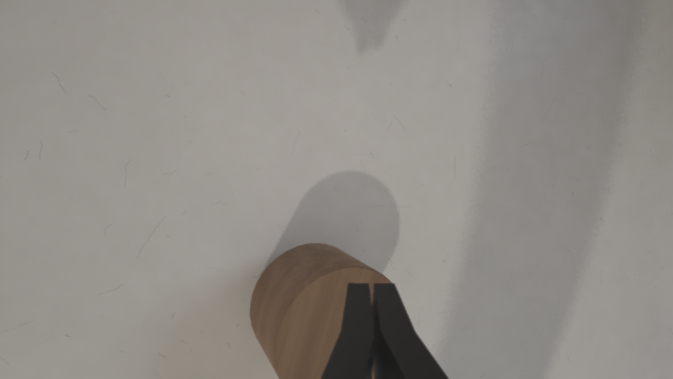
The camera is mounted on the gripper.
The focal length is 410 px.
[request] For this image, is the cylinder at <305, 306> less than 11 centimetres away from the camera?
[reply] No.
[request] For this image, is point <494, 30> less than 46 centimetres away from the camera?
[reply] Yes.
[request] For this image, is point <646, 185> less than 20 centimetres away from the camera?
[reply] No.
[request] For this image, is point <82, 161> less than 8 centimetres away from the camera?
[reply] No.
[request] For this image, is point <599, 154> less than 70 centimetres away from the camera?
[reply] Yes.
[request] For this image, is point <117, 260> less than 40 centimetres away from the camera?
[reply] Yes.
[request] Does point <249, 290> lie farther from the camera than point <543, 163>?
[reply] No.
